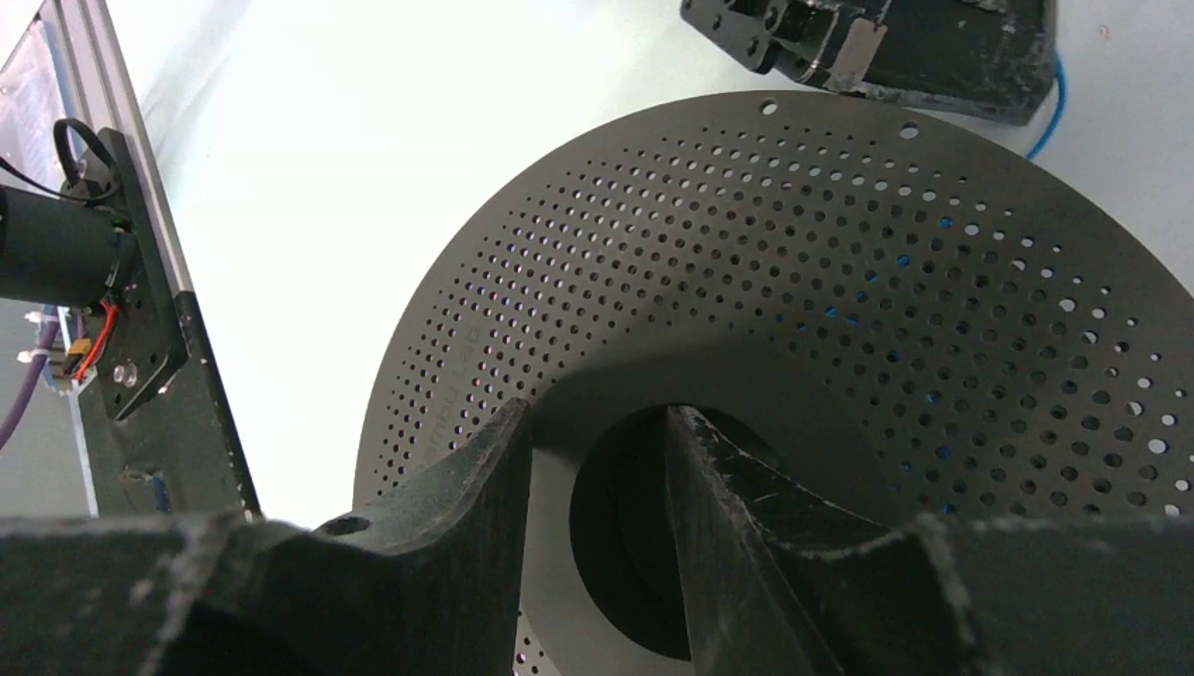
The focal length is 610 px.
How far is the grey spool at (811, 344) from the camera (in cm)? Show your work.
Physical size: about 18.1 cm
Endpoints: (357, 490), (1134, 241)
Size in the image = sqrt((1134 - 357)^2 + (490 - 241)^2) = 816 px
Depth = focal length * physical size / size in the image = 610 * 18.1 / 816 = 13.5 cm
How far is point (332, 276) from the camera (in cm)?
29.5
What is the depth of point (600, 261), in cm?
14.8
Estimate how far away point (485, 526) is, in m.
0.08
